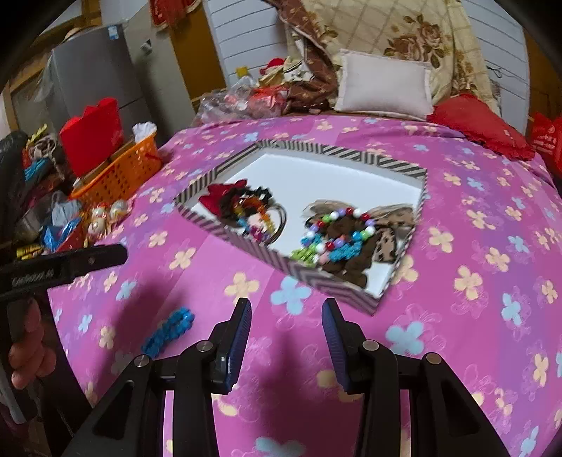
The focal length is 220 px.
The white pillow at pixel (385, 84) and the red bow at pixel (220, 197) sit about 83 cm from each other.
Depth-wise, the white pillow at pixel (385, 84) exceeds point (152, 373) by 54 cm.
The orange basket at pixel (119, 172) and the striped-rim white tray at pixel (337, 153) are 55 cm apart.
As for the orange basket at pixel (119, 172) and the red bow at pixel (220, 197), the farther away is the orange basket.
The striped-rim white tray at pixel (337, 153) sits 33 cm from the camera.
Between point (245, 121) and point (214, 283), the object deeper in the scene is point (245, 121).
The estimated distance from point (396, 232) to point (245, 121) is 75 cm.
